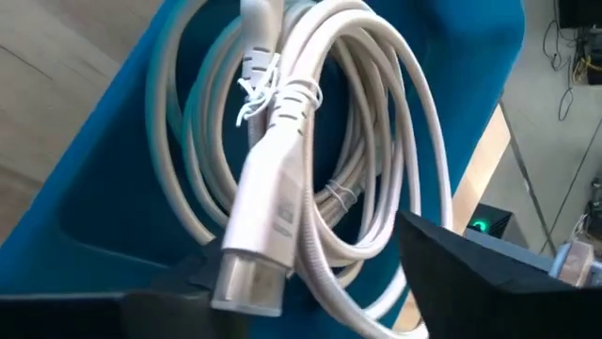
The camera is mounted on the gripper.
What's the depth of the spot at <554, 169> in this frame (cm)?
332.5 centimetres
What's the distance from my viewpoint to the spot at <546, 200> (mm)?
3372 millimetres
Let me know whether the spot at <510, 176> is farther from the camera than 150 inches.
no
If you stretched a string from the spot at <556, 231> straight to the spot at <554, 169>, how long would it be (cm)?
81.2 centimetres
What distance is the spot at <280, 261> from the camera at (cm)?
7.4 centimetres
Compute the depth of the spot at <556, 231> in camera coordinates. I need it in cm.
357.9 centimetres
